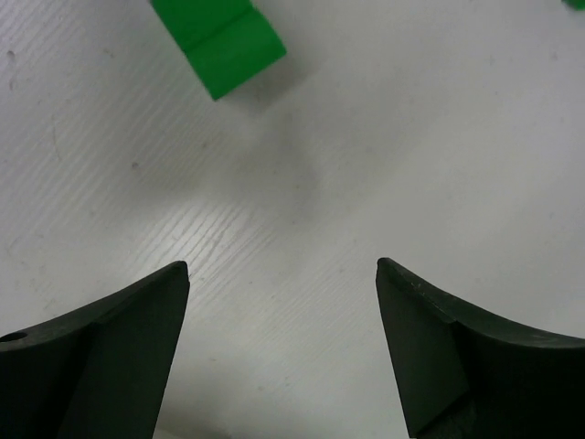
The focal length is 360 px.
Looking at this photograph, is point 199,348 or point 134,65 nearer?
point 134,65

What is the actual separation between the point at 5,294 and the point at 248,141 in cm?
15.2

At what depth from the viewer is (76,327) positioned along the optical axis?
0.081 m

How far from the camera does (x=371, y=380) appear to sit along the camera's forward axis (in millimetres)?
274

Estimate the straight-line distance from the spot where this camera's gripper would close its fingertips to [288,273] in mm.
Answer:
74

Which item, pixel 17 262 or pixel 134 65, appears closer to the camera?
pixel 134 65

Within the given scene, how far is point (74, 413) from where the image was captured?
7.3 cm

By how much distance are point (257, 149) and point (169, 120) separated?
0.148 feet

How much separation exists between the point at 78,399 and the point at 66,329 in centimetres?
1.5

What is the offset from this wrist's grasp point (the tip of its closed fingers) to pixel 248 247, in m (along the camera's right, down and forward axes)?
(-0.021, -0.005, 0.060)

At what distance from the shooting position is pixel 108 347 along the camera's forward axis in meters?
0.086

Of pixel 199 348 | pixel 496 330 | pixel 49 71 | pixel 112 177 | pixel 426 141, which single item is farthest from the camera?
pixel 199 348

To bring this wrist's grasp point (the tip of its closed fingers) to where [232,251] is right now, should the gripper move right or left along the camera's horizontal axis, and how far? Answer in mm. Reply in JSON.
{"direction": "left", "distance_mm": 30}

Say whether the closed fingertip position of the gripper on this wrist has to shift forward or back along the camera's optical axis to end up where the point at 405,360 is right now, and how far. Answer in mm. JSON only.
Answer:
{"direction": "back", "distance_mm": 37}

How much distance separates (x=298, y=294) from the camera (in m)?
0.229

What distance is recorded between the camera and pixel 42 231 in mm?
181

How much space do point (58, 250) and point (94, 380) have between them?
13.4 centimetres

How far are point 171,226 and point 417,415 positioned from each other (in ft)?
0.482

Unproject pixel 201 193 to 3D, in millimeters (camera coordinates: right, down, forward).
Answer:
(-49, -15, 191)

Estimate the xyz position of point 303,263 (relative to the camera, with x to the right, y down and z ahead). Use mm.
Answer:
(6, 25, 221)

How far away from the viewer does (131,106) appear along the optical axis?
0.168 m

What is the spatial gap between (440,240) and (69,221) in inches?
8.56

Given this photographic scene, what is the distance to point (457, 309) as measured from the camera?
9.2cm

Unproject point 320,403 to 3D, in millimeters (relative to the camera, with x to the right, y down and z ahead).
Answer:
(20, 137, 271)

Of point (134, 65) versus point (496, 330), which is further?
point (134, 65)

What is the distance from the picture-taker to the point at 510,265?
0.259 m

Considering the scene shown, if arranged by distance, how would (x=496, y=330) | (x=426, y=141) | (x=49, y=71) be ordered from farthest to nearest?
(x=426, y=141)
(x=49, y=71)
(x=496, y=330)
